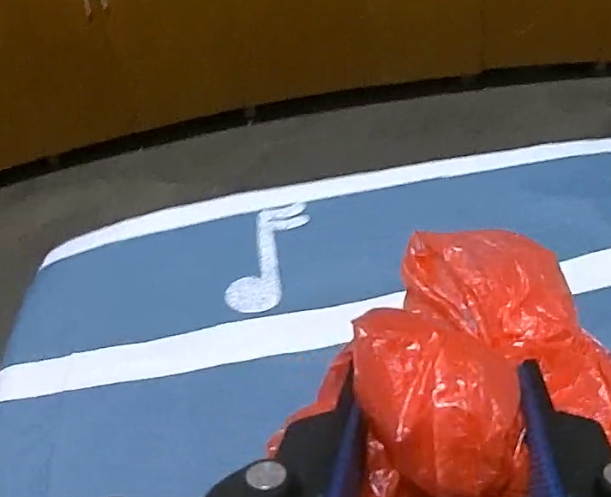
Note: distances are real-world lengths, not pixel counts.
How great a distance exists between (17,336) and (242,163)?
1.167m

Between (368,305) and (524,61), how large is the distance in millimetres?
1490

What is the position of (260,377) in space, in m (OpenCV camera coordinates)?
(-0.025, 0.064, 0.262)

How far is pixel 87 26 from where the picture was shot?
1.374 meters

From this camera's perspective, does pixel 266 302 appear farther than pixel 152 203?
No

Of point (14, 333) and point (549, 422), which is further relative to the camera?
point (14, 333)

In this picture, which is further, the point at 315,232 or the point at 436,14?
the point at 436,14

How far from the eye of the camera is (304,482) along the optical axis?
0.077 meters

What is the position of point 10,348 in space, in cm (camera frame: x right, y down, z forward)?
(-21.0, 6.6, 32.0)

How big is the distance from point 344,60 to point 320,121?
19.7cm

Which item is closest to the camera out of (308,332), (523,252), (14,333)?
(523,252)

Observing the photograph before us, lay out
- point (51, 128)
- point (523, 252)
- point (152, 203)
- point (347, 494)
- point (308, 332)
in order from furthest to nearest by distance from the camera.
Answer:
point (51, 128)
point (152, 203)
point (308, 332)
point (523, 252)
point (347, 494)

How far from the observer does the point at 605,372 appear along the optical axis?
0.357 feet

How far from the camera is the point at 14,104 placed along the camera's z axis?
150.1 centimetres

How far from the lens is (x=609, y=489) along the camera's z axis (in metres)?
0.061

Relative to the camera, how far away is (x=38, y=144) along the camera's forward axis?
1.601m

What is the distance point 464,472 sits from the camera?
87mm

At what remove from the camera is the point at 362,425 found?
9.7cm

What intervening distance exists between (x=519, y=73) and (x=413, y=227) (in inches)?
60.26

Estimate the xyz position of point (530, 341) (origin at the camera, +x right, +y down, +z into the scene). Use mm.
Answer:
(54, 23, 118)

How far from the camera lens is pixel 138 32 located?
140.0 cm

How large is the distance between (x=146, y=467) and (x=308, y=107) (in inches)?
59.98

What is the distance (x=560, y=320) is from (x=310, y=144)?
138.1 cm
